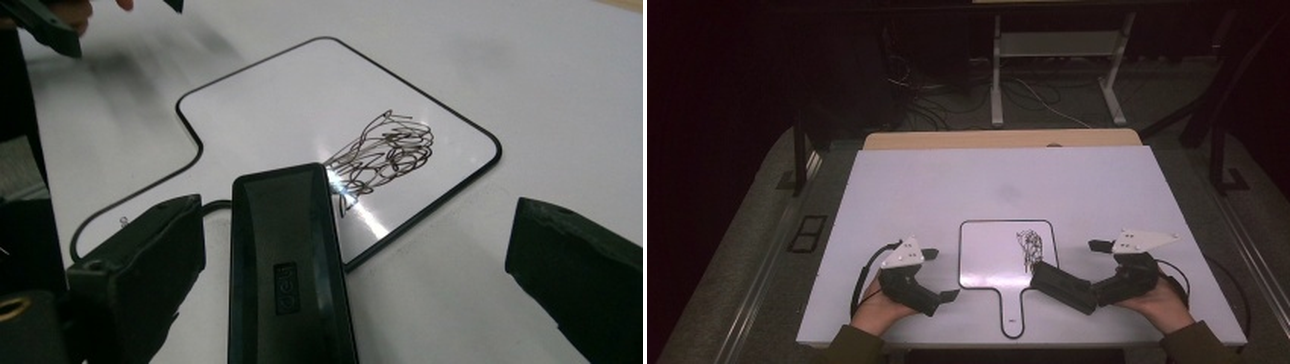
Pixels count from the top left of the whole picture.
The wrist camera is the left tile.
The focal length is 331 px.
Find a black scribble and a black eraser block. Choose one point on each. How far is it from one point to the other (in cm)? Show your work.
Black scribble: at (387, 152), depth ≈ 21.7 cm
Black eraser block: at (289, 265), depth ≈ 14.2 cm
Difference across the image ≈ 8.0 cm
Depth difference = 21.7 - 14.2 = 7.5 cm
Total distance = sqrt(difference across the image^2 + depth difference^2) = sqrt(8.0^2 + 7.5^2) = 11.0 cm
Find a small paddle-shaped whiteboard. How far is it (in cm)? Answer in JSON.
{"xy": [304, 114], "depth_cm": 25.0}
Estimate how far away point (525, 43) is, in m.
0.290
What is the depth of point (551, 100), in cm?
23.9
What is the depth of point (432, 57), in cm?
28.8
